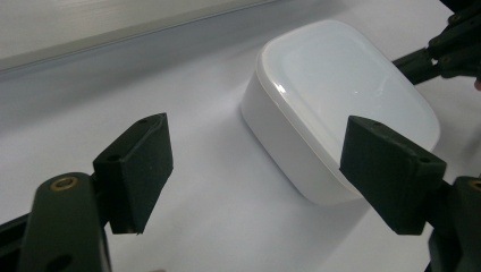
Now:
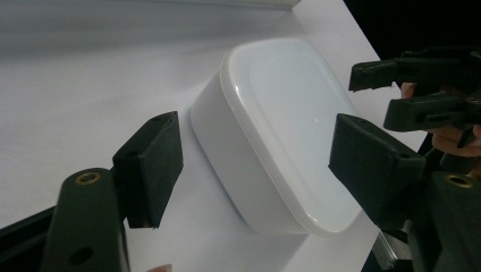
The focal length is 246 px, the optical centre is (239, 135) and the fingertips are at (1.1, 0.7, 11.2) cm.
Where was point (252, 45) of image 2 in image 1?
[284, 36]
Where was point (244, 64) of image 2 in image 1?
[277, 55]
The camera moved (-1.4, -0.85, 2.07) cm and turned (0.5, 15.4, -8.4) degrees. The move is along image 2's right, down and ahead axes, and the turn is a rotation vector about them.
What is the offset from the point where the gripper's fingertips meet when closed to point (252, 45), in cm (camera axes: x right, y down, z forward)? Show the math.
Match in image 1: (284, 36)
Lens distortion: small
Corrected for the turn = (284, 36) rotated by (-0.5, -15.4, 8.4) degrees = (231, 43)
Shift in x = 231 - 252 = -21 px
Pixels from centre = 231 - 239 = -8 px
Depth = (focal length × move right - pixels from centre × move ahead) / shift = (246 × (-1.4) - (-8) × 2.07) / (-21) = (-344.4 - (-16.56)) / (-21) = -327.84 / (-21) = 15.6 cm
Right of the camera = (x - centre x) × depth / focal length = (252 - 239) × 15.6 / 246 = 0.8 cm
Down from the camera = (y - centre y) × depth / focal length = (45 - 135) × 15.6 / 246 = -5.7 cm
From the fingertips = (right, down, depth) - fingertips = (0.8, -5.7, 15.6) - (1.1, 0.7, 11.2) = (-0.3, -6.4, 4.4) cm
Between the fingers? no
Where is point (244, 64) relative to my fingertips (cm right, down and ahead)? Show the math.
Match in image 1: (277, 55)
Lens distortion: small
Corrected for the turn = (277, 55) rotated by (-0.5, -15.4, 8.4) degrees = (222, 60)
Shift in x = 222 - 244 = -22 px
Pixels from centre = 222 - 239 = -17 px
Depth = (focal length × move right - pixels from centre × move ahead) / shift = (246 × (-1.4) - (-17) × 2.07) / (-22) = (-344.4 - (-35.19)) / (-22) = -309.21 / (-22) = 14.1 cm
Right of the camera = (x - centre x) × depth / focal length = (244 - 239) × 14.1 / 246 = 0.3 cm
Down from the camera = (y - centre y) × depth / focal length = (64 - 135) × 14.1 / 246 = -4.1 cm
From the fingertips = (right, down, depth) - fingertips = (0.3, -4.1, 14.1) - (1.1, 0.7, 11.2) = (-0.8, -4.8, 2.9) cm
Between the fingers? no
